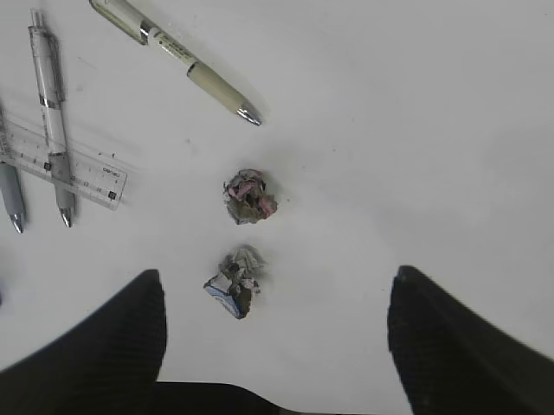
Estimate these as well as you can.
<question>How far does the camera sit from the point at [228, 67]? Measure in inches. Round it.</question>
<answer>About 11 in</answer>
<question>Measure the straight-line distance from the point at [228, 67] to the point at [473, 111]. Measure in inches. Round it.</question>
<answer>About 6 in</answer>
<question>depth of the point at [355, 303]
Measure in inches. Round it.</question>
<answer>About 12 in</answer>
